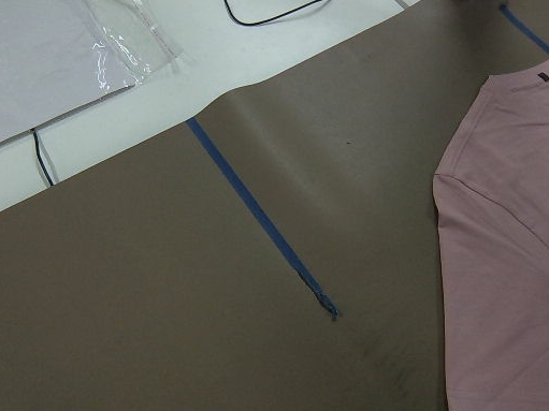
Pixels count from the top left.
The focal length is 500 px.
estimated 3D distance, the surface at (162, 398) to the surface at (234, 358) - 64 millimetres.
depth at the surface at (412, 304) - 432 millimetres.
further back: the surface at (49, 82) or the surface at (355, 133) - The surface at (49, 82).
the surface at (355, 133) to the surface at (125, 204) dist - 241 millimetres.
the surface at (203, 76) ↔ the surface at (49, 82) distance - 205 millimetres.
